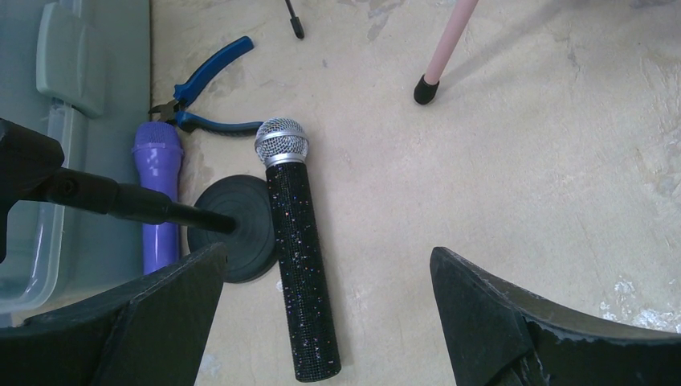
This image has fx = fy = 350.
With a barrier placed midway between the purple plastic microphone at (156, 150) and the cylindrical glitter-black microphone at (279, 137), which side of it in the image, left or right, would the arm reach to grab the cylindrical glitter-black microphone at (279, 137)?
right
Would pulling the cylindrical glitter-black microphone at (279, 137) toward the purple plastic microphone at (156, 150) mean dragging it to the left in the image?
yes
